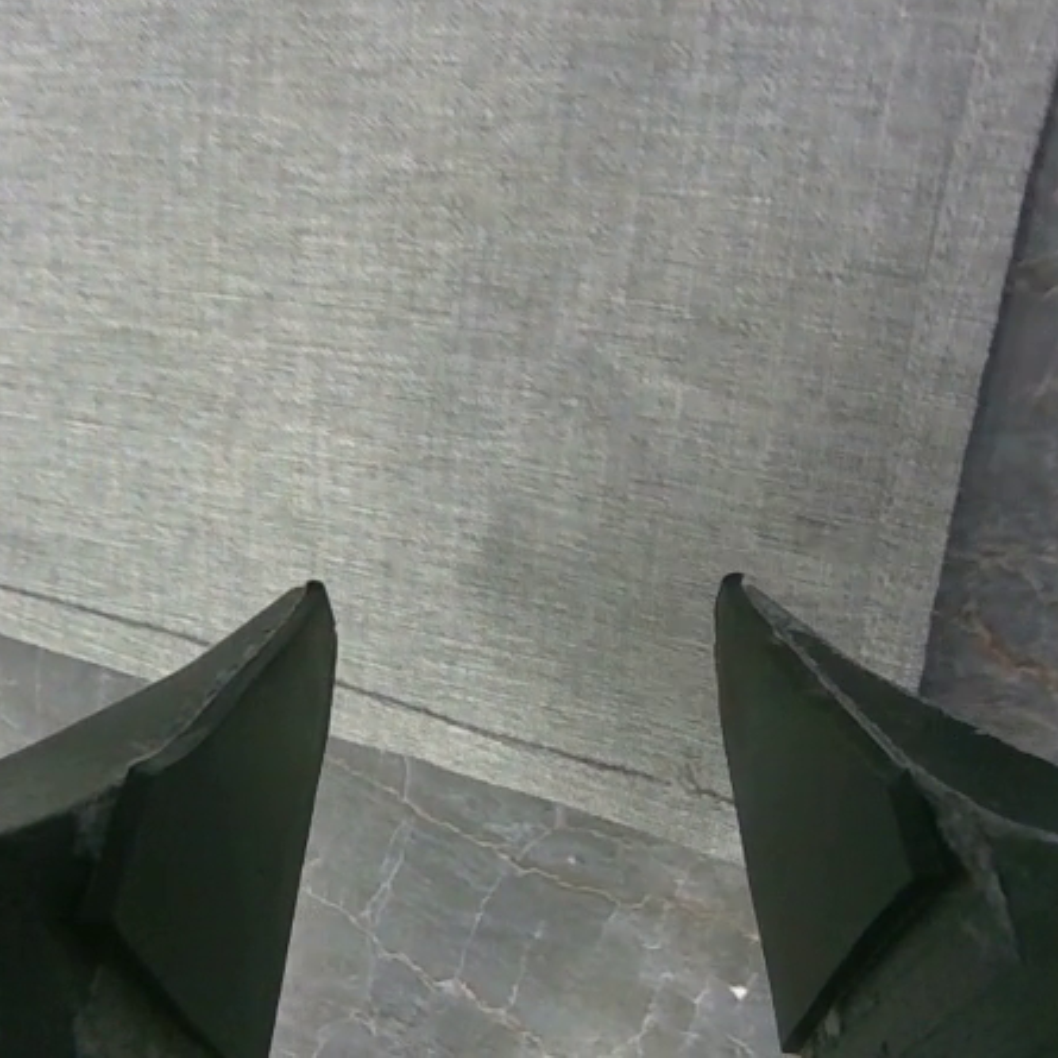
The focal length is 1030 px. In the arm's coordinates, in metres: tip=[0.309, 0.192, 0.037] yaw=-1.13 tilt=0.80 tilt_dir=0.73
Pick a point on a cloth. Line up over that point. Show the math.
Cloth: pixel (158, 267)
Going straight down, the gripper lands at: (575, 567)
Offset right in the picture: about -0.081 m
Offset up in the picture: about 0.054 m
Picture right, in the arm's axes = (cos(yaw), sin(yaw)) = (cos(-1.13), sin(-1.13)) = (0.427, -0.904)
Picture up, in the arm's axes = (-sin(yaw), cos(yaw)) = (0.904, 0.427)
Move = offset right * picture right + offset up * picture up = -0.081 * (0.427, -0.904) + 0.054 * (0.904, 0.427) = (0.014, 0.096) m
New position = tip + move = (0.309, 0.192) + (0.014, 0.096) = (0.323, 0.288) m
Distance to move = sqrt(0.014^2 + 0.096^2) = 0.097 m
Lined up already (within 0.02 m)? 0.097 >= 0.02, so no
